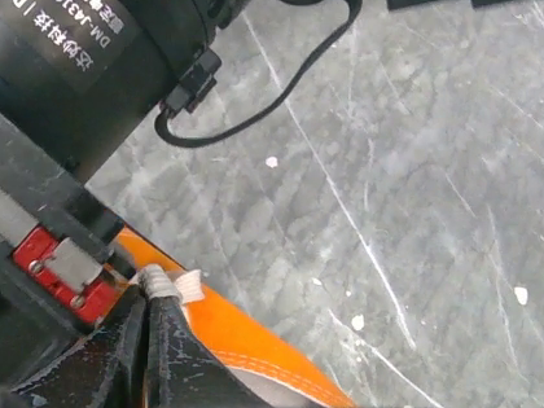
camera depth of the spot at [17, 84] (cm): 10.2
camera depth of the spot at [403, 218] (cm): 32.7
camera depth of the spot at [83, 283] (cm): 9.9
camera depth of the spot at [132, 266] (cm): 11.3
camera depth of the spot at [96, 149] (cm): 12.0
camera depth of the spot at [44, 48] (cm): 10.4
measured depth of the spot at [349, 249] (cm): 30.5
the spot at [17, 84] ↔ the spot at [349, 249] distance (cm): 22.6
